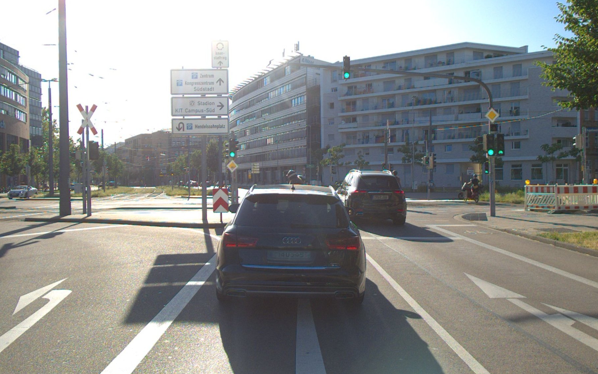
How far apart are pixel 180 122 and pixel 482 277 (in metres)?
12.7

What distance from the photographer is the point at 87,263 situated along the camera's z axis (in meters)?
10.4

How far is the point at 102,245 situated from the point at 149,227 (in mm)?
4821

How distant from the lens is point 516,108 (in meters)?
77.9

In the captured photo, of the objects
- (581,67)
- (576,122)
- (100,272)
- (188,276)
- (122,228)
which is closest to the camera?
(188,276)

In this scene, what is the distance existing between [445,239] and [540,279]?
520 cm

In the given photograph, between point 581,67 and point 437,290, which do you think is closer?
point 437,290

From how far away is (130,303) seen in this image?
6.87 metres

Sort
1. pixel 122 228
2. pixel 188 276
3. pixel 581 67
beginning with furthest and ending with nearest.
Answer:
1. pixel 122 228
2. pixel 581 67
3. pixel 188 276

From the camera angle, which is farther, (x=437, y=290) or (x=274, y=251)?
(x=437, y=290)

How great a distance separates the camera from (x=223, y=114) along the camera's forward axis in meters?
18.5

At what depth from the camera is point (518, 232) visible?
15.2m

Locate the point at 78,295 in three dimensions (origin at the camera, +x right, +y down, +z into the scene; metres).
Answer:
(-2.99, 1.40, 7.30)

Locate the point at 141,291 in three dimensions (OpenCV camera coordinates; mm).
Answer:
(-2216, 1389, 7542)

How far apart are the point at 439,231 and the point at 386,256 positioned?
5318mm

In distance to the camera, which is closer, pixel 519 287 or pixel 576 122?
pixel 519 287

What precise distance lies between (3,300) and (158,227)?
10.5m

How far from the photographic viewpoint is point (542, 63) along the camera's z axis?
12.2 metres

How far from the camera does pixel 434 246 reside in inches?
487

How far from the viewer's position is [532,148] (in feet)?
254

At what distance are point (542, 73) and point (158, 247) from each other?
9671 millimetres

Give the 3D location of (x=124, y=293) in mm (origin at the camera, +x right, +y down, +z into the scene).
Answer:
(-2391, 1391, 7373)

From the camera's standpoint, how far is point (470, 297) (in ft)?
23.5
